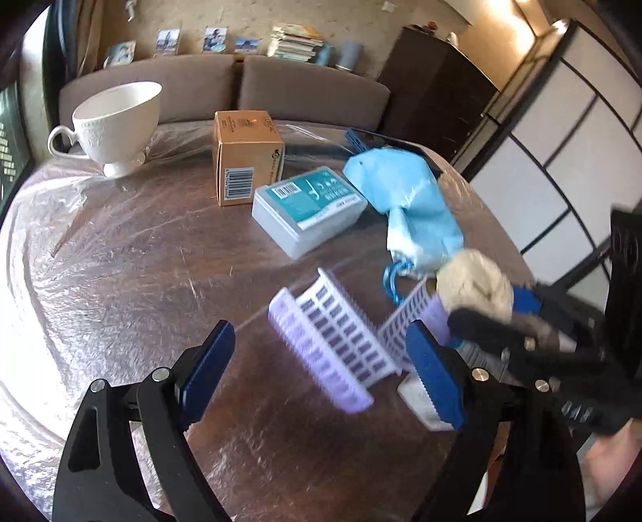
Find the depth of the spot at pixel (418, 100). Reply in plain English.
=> Maybe 120.2cm.
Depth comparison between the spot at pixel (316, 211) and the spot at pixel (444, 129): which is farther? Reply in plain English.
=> It would be the spot at pixel (444, 129).
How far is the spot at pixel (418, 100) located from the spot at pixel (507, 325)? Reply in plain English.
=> Approximately 162.0cm.
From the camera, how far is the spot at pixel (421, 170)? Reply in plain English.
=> It's about 17.0cm away.
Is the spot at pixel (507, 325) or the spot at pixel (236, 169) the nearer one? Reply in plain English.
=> The spot at pixel (507, 325), by the look of it.
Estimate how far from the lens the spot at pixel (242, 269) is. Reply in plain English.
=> Around 14.8cm.
